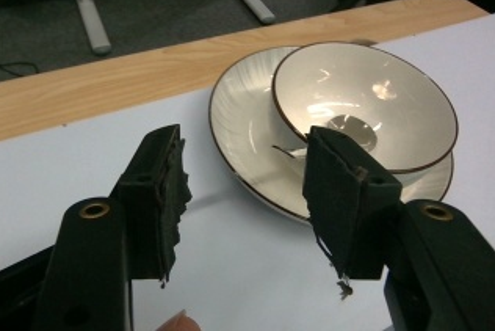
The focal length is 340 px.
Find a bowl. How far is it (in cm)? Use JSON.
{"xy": [348, 88], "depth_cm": 25.2}
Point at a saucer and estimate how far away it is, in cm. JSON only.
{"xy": [248, 126], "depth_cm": 27.6}
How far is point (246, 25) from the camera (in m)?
1.54
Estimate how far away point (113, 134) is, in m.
0.27
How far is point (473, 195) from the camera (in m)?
0.26
